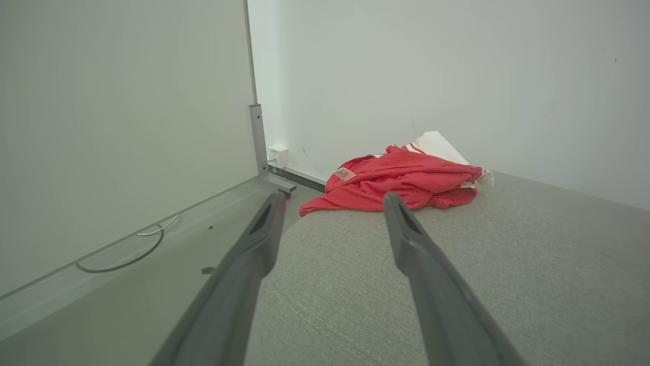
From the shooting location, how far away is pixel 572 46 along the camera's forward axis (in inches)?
19.45

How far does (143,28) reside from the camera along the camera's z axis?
1.956 feet

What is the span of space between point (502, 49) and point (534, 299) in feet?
1.90

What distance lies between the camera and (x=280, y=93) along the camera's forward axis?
103.0 cm

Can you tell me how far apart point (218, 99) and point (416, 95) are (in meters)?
0.62

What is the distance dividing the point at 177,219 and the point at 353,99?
2.410 feet

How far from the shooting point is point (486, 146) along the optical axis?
2.155ft

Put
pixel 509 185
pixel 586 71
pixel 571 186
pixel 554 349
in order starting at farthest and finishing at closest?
pixel 571 186
pixel 586 71
pixel 509 185
pixel 554 349

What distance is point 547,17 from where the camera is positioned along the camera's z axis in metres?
0.50

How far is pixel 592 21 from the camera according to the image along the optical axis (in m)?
0.46

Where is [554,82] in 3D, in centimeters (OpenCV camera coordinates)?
(51.7, -20.9, 53.2)

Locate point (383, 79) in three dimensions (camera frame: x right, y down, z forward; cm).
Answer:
(18.5, -29.4, 75.7)

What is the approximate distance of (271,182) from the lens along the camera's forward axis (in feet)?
3.40

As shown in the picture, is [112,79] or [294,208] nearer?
[112,79]

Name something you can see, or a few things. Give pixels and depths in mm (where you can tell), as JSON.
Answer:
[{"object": "loose cable", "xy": [131, 262]}, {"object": "garment", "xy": [401, 178], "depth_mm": 351}]

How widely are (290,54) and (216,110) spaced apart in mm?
350

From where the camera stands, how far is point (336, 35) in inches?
31.28
